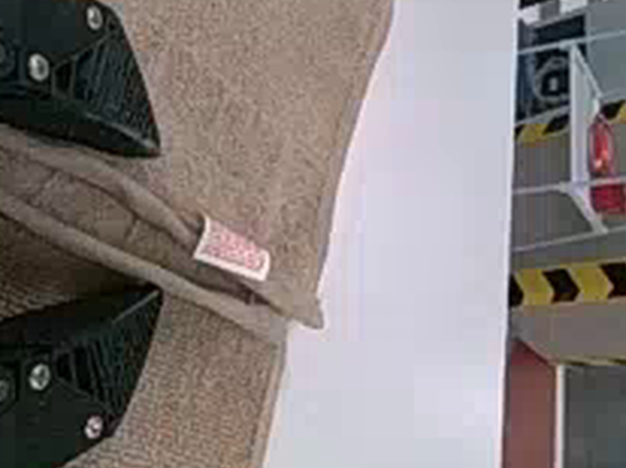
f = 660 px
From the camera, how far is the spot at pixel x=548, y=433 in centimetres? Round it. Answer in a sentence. The camera is 277 cm from the spot at pixel x=548, y=433.
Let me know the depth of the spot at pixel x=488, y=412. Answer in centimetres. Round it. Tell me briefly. Somewhere near 40 cm.
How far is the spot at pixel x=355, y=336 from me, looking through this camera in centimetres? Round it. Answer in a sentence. I'd estimate 31 cm.
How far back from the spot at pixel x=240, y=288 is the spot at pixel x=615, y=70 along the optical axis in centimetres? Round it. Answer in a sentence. It's 204 cm farther away.
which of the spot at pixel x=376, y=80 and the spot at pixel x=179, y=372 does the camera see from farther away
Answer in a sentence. I'd go with the spot at pixel x=376, y=80.
